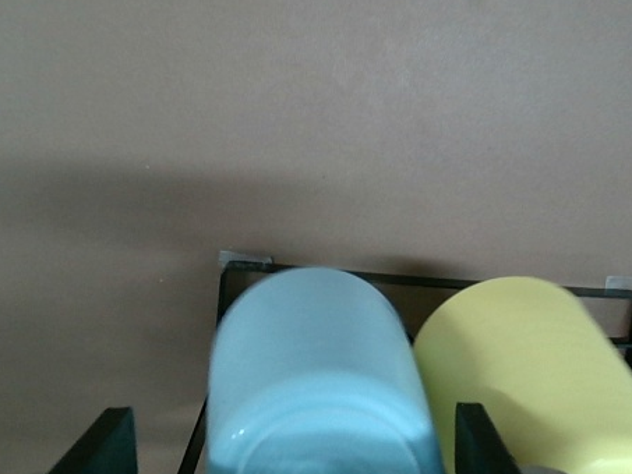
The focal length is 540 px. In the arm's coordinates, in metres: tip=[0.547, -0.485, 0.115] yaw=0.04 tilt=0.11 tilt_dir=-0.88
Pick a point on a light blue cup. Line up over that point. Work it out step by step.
Light blue cup: at (322, 452)
Where the gripper would land: (298, 415)
Offset right in the picture ≈ 0.006 m
Offset up in the picture ≈ 0.003 m
Picture right, in the arm's axes = (cos(yaw), sin(yaw)) = (cos(0.04), sin(0.04)) = (0.999, 0.040)
Picture up, in the arm's axes = (-sin(yaw), cos(yaw)) = (-0.040, 0.999)
Move = offset right · picture right + offset up · picture up = 0.006 · (0.999, 0.040) + 0.003 · (-0.040, 0.999) = (0.006, 0.003) m
Target = tip + move = (0.547, -0.485) + (0.006, 0.003) = (0.553, -0.482) m
Length of the move = √(0.006² + 0.003²) = 0.007 m
Already lined up (within 0.02 m)? 0.007 < 0.02, so yes
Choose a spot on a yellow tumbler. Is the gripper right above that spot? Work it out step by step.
Yellow tumbler: at (512, 345)
Where the gripper would land: (298, 415)
Offset right in the picture ≈ 0.073 m
Offset up in the picture ≈ 0.012 m
Picture right, in the arm's axes = (cos(yaw), sin(yaw)) = (cos(0.04), sin(0.04)) = (0.999, 0.040)
Picture up, in the arm's axes = (-sin(yaw), cos(yaw)) = (-0.040, 0.999)
Move = offset right · picture right + offset up · picture up = 0.073 · (0.999, 0.040) + 0.012 · (-0.040, 0.999) = (0.072, 0.015) m
Target = tip + move = (0.547, -0.485) + (0.072, 0.015) = (0.619, -0.470) m
Length of the move = √(0.072² + 0.015²) = 0.074 m
Lined up (within 0.02 m)? 0.074 ≥ 0.02, so no
